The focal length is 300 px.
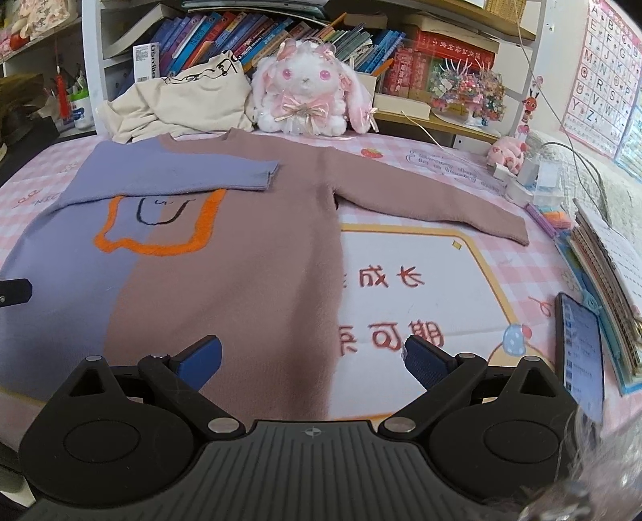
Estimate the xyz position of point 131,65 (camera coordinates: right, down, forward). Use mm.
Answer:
(-451, -511, 528)

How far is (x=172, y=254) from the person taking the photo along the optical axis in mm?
248

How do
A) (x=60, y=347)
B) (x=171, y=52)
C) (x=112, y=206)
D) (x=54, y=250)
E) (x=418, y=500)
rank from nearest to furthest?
(x=418, y=500)
(x=60, y=347)
(x=54, y=250)
(x=112, y=206)
(x=171, y=52)

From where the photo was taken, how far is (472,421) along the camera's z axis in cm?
5.2

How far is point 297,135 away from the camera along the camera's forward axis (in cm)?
47.9

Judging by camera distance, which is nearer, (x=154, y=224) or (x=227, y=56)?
(x=154, y=224)

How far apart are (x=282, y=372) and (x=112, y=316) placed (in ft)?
0.451

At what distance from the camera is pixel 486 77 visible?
0.473m

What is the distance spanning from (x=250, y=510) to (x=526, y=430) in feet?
0.186

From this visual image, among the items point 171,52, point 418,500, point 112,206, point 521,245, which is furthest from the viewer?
point 171,52

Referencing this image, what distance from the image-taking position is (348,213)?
1.075 feet

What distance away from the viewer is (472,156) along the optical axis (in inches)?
21.01

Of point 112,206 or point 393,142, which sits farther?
point 393,142

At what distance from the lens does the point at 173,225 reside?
27.5 cm

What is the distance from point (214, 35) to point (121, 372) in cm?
64.7

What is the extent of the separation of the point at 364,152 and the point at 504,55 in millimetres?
464

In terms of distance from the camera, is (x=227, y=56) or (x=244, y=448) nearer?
(x=244, y=448)

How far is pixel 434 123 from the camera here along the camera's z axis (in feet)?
1.750

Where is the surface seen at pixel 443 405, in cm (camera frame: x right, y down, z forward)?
(3.2, 3.3, 6.2)

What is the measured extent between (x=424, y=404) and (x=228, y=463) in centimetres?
4.6

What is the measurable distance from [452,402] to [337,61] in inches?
19.83

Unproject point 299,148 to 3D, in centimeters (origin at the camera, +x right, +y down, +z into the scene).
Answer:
(-1.5, -17.5, 41.9)

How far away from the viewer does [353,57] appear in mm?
502
